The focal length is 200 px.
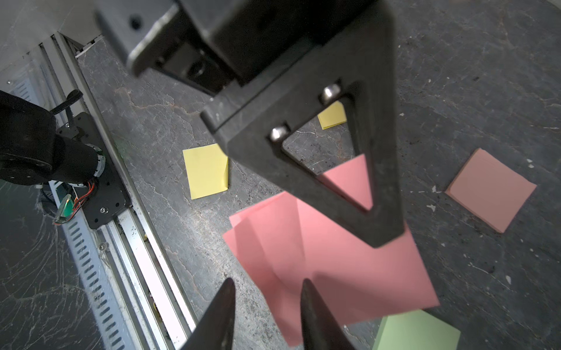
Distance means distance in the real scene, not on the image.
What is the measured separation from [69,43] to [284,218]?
0.61m

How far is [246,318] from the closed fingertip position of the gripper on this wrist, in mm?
221

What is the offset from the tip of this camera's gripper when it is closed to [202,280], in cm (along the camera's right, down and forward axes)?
(-9.8, 9.2, 19.1)

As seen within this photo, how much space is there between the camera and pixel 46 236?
324 mm

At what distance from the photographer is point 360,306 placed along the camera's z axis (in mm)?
93

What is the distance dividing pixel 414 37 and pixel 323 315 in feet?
1.40

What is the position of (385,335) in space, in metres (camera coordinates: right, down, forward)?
(0.142, 0.183, 0.240)

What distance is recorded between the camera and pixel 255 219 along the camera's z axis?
9.6 cm

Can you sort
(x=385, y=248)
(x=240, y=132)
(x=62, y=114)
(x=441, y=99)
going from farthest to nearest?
(x=62, y=114) > (x=441, y=99) > (x=385, y=248) > (x=240, y=132)

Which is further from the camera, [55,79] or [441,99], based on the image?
[55,79]

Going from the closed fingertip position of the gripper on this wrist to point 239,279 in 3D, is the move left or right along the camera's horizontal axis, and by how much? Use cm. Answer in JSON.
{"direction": "left", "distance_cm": 4.4}

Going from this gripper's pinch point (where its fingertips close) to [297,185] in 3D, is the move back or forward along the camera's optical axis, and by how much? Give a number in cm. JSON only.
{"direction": "back", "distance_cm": 1.8}

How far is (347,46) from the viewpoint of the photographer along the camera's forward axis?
0.06m

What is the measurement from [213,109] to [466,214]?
1.161ft

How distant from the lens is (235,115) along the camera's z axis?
66 mm

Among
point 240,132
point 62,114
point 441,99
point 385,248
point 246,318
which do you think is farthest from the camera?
point 62,114

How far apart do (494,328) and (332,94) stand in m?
0.36

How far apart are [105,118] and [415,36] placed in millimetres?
558

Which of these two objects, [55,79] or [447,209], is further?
[55,79]

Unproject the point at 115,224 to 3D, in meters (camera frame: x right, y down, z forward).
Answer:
(-0.253, 0.074, 0.321)

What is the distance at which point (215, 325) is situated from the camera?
6.6 centimetres

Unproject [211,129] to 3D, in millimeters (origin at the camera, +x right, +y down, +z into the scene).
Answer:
(-21, -15, 70)

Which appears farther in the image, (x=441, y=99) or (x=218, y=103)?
(x=441, y=99)

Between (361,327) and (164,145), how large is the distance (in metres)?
0.39

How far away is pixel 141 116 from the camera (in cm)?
35.4

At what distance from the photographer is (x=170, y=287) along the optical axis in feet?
0.95

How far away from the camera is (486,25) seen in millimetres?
316
